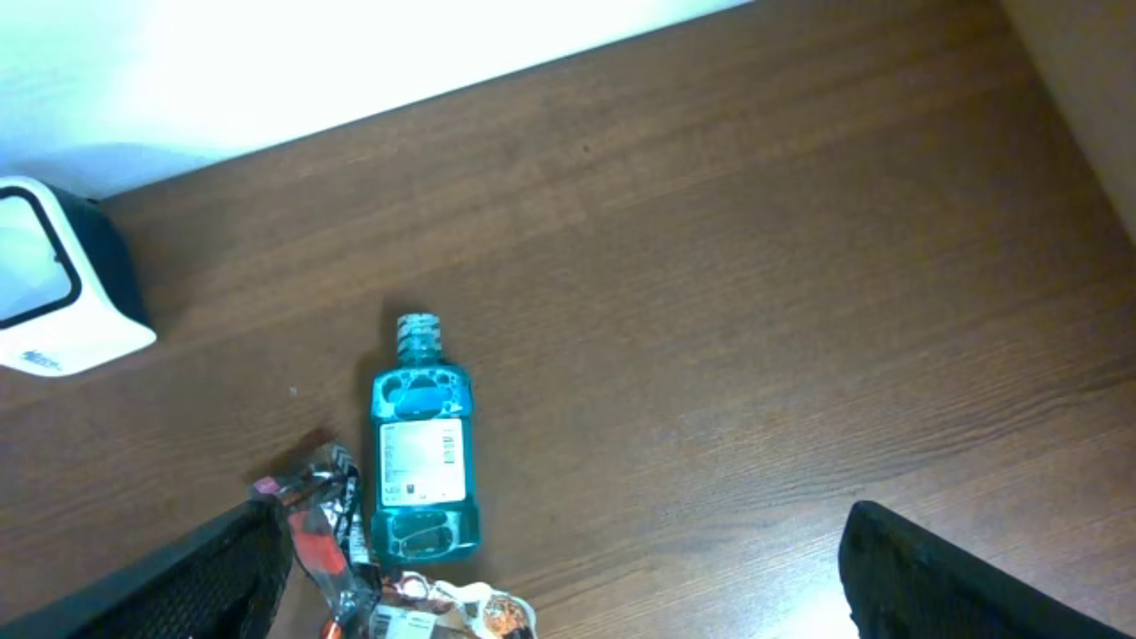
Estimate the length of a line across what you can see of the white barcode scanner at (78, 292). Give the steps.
Physical size ≈ 13.2 cm
Endpoints: (78, 197), (78, 371)
Size in pixels = 371 - 197 = 174 px
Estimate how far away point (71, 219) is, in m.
0.401
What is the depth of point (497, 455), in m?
0.440
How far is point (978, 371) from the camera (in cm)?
45.7
